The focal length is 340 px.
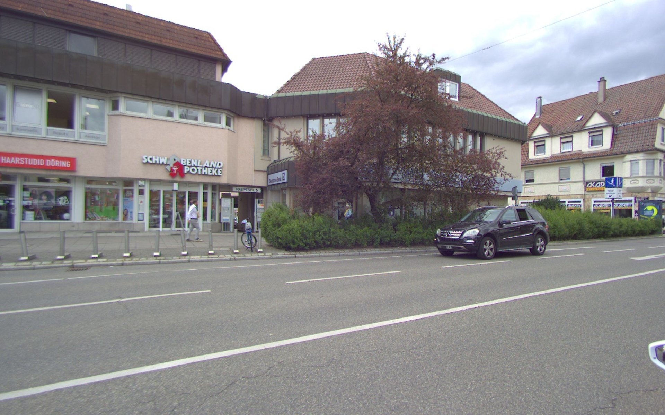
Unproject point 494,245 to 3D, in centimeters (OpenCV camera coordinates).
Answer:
(527, 113, 1130)

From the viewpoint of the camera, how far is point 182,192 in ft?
75.8

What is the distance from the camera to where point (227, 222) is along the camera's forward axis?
70.5ft

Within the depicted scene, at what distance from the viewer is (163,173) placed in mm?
18048

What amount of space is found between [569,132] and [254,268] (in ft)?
133

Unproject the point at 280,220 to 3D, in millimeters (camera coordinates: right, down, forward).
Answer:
(-2038, 361, 12735)

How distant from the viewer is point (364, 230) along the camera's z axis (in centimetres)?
1364

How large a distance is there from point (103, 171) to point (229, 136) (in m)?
6.58

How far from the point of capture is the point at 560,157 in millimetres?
37277

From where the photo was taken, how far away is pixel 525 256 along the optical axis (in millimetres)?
10918

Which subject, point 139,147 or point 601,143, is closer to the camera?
point 139,147

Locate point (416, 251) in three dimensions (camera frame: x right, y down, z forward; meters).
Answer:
(2.96, 1.47, 12.42)

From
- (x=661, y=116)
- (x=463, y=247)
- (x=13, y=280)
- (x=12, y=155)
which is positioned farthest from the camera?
(x=661, y=116)

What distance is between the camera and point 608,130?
34.3m

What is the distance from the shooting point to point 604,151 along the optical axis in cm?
3371

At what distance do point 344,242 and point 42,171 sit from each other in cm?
1523

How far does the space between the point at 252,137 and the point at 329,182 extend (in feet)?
31.7

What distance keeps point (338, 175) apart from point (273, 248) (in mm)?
3985

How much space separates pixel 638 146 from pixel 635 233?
13.3 m

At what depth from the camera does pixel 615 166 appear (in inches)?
1315

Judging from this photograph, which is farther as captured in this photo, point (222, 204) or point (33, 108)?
point (222, 204)

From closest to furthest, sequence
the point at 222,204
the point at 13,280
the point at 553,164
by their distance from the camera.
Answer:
the point at 13,280 → the point at 222,204 → the point at 553,164

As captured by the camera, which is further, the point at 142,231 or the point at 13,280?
the point at 142,231
